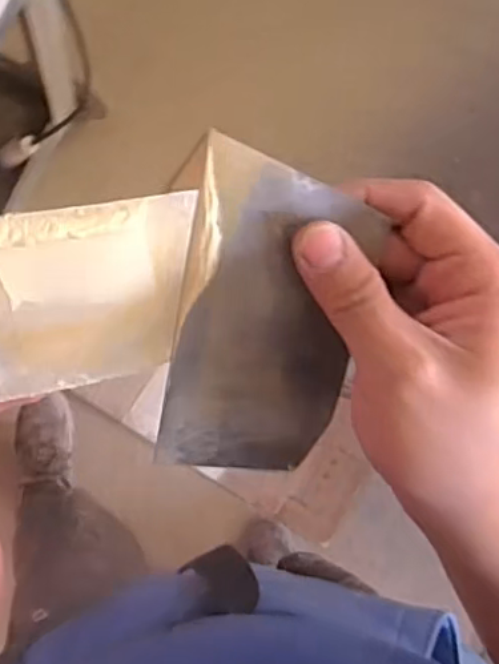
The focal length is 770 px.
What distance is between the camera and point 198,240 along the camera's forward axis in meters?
0.285

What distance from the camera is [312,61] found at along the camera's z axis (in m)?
2.201

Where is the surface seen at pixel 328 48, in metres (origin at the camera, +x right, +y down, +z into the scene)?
(0.217, -0.803, 2.180)

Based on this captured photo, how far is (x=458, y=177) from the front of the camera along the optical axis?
2.183m

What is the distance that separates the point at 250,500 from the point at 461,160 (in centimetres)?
117.1

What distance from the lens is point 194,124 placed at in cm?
229.0

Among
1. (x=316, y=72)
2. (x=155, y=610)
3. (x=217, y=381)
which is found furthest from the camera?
(x=316, y=72)

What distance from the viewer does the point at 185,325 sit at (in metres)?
0.301

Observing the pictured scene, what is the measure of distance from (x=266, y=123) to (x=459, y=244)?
6.926 ft

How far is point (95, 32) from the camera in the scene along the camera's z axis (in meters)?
2.103

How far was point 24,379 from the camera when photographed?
0.279 m

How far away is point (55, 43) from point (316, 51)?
1067 mm

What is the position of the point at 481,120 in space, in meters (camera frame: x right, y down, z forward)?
(0.617, -0.572, 2.124)

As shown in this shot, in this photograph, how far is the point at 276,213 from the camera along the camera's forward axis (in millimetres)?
286

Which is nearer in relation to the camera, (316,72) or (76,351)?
(76,351)

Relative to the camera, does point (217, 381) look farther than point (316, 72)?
No

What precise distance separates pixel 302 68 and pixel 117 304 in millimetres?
2079

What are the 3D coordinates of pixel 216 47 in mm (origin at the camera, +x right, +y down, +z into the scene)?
(-100, -821, 2187)

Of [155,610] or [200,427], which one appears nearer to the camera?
[200,427]

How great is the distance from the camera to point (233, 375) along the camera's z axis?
1.045ft

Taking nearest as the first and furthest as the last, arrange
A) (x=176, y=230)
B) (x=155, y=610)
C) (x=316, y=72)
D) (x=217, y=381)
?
(x=176, y=230), (x=217, y=381), (x=155, y=610), (x=316, y=72)

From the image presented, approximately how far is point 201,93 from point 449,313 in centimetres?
209.1

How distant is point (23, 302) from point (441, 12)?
6.719 ft
